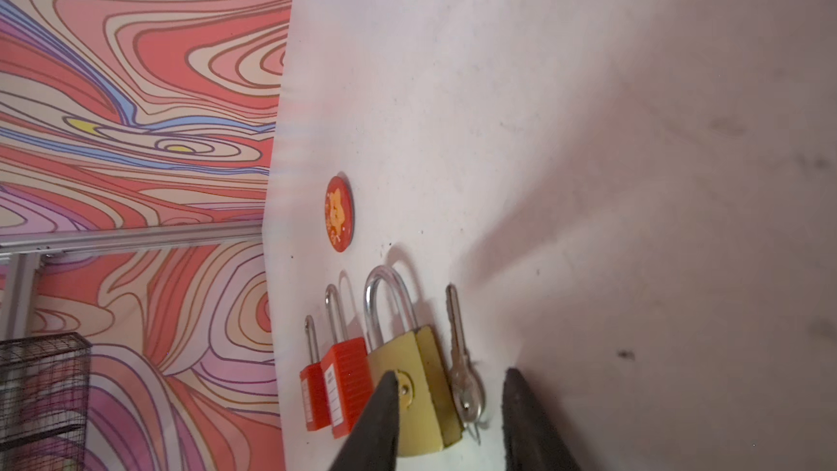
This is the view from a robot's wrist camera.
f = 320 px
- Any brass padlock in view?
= Yes.
